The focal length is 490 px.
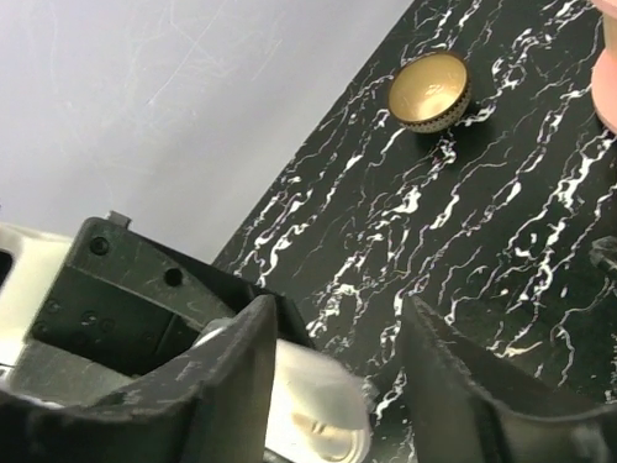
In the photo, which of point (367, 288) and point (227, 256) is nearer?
point (367, 288)

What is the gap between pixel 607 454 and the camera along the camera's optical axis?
4.2cm

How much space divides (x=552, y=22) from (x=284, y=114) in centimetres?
40.6

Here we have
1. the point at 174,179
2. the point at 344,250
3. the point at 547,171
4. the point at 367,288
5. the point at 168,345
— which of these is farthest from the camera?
the point at 174,179

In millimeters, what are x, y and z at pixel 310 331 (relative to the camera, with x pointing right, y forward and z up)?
(3, 628, -130)

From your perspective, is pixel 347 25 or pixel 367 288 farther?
pixel 347 25

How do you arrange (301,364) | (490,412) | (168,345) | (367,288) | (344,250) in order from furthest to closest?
(344,250) > (367,288) > (168,345) > (301,364) > (490,412)

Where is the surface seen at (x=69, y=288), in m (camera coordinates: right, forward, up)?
(-0.099, 0.206, -0.024)

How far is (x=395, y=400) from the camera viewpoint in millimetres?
526

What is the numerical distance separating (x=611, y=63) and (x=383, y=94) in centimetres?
31.1

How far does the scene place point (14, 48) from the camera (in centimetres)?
55.6

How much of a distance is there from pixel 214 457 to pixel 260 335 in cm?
4.7

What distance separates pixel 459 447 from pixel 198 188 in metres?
0.717

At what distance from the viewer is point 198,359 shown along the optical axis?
0.313 feet

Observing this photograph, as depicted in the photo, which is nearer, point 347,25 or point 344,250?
point 344,250

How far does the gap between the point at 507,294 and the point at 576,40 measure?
1.113 feet

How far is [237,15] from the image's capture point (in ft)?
2.211

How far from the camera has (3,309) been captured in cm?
20.5

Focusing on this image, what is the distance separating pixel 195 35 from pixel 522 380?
0.669 m

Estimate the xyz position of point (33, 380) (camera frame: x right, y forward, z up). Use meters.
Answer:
(-0.105, 0.190, -0.058)

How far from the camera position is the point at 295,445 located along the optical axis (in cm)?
15.8

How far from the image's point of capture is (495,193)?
56.1 centimetres

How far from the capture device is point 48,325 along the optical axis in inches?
8.01
